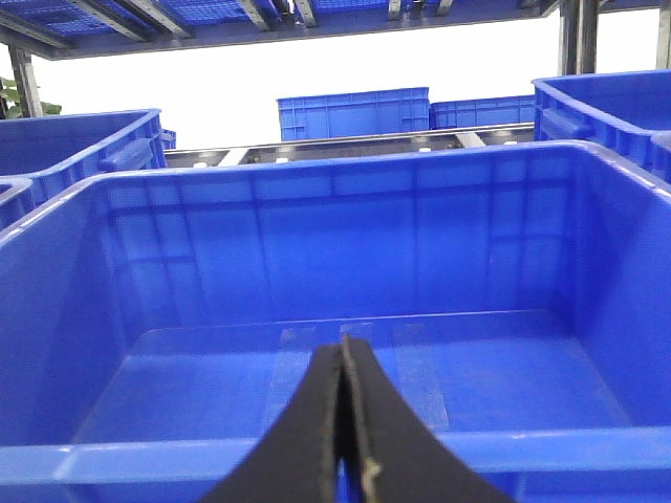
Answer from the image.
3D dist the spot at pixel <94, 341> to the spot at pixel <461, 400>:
29.9 centimeters.
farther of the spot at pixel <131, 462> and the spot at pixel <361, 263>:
The spot at pixel <361, 263>.
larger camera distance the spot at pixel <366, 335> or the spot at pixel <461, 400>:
The spot at pixel <366, 335>.
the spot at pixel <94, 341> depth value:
42.8 centimeters.
